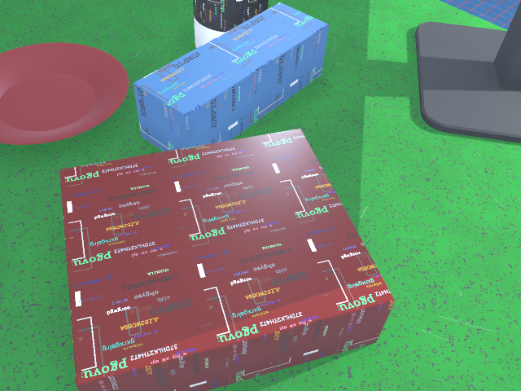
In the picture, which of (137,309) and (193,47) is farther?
(193,47)

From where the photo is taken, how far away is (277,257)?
0.357m

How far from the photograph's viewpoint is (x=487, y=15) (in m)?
2.504

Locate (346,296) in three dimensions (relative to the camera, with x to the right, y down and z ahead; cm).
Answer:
(5.6, 6.6, 33.9)

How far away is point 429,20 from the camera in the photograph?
70.9 cm

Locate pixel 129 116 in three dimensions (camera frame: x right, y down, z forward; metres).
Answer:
(-0.137, -0.082, 0.542)

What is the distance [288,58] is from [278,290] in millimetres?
279

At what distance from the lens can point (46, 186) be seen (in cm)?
47.1

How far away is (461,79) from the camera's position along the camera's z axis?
60.1 centimetres

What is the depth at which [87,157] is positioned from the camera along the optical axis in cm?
49.9

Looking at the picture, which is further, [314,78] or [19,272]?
[314,78]

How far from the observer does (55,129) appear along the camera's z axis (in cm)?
51.8

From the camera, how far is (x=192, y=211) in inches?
15.00

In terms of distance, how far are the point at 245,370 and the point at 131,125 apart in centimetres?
29.3

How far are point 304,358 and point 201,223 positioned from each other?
12.0 centimetres

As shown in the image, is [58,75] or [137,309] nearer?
[137,309]

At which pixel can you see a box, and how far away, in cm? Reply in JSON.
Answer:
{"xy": [231, 80], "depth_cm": 48.3}

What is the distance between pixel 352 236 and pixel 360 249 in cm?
1.2
